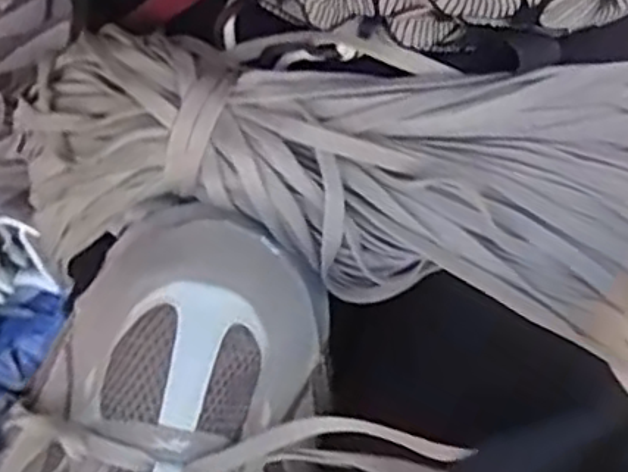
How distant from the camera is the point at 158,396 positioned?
32.3cm

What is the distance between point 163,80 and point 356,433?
6.56 inches

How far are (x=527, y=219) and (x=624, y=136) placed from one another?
0.056 meters

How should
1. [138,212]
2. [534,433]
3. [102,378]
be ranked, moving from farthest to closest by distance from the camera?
[138,212], [102,378], [534,433]

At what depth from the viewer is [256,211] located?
35.4 cm

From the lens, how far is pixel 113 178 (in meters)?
0.373

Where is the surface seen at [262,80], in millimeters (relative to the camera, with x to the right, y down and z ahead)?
(-21, -65, 356)

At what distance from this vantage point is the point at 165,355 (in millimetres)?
325

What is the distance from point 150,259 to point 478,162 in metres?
0.139

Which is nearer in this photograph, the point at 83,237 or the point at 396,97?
the point at 396,97

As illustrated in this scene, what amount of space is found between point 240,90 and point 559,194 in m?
0.139

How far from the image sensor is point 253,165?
0.345 metres

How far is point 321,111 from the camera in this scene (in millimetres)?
347

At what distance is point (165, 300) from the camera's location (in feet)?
1.078

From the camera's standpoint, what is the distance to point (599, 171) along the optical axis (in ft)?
1.123

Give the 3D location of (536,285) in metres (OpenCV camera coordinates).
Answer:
(0.092, 0.021, 0.341)

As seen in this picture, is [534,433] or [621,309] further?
[621,309]

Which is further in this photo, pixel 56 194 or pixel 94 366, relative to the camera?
pixel 56 194

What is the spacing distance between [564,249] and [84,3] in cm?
28.7

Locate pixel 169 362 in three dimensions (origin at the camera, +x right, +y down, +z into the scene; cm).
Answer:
(-5.5, 4.9, 32.4)

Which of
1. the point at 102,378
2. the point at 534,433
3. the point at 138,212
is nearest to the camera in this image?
the point at 534,433

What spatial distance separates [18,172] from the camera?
2.400 feet

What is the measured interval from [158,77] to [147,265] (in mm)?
81
